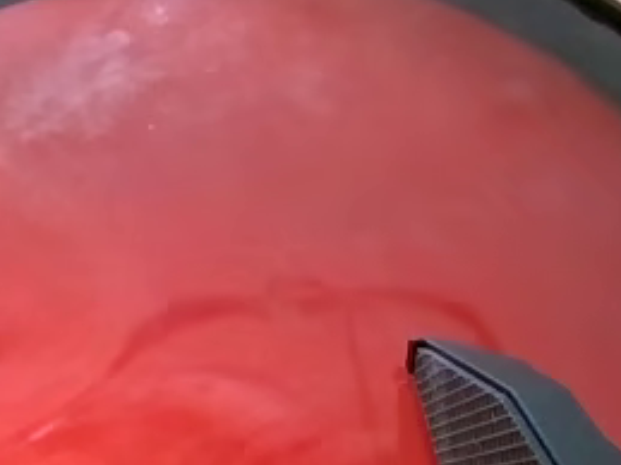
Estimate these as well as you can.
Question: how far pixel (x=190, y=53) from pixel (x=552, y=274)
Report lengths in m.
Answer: 0.066

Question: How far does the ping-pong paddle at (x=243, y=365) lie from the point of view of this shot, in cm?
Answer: 12.7

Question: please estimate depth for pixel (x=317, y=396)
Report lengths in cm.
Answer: 12.6

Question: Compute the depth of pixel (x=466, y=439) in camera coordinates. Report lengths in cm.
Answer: 11.2

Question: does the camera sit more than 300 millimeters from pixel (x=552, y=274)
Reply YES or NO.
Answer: NO.

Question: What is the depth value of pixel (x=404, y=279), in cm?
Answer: 14.0

